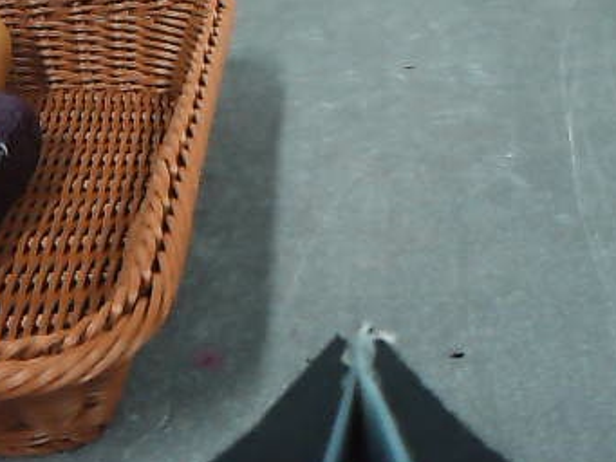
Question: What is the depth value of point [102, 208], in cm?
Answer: The camera is 35.4 cm from point [102, 208].

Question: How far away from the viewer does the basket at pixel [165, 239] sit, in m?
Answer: Somewhere near 0.257 m.

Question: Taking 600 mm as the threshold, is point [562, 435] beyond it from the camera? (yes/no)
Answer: No

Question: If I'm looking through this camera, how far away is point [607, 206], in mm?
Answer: Maybe 358 mm.

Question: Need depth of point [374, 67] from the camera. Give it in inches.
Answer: 18.8 in from the camera.

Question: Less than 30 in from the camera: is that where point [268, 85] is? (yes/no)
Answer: Yes

